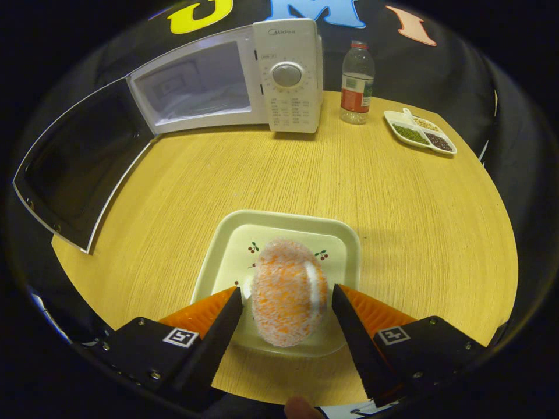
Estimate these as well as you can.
Taking depth into account, the plastic bottle at pixel [356, 81] and the wooden table at pixel [389, 192] are 24.5 cm apart.
The wooden table at pixel [389, 192] lies at roughly 20.9 cm from the camera.
Taking the surface at [441, 229] as the reference, the plastic bottle at pixel [356, 81] is farther away by 7.2 cm.
The square cream plate at pixel [285, 218] is at a depth of 19.5 cm.
Judging by eye, the surface at [312, 325] is 11.3 cm from the camera.
The camera is separated from the surface at [158, 269] by 18.1 cm.
Of the surface at [427, 178] and the surface at [441, 219], the more remote from the camera is the surface at [427, 178].
Seen from the camera, the surface at [260, 145] lies at a depth of 29.8 cm.
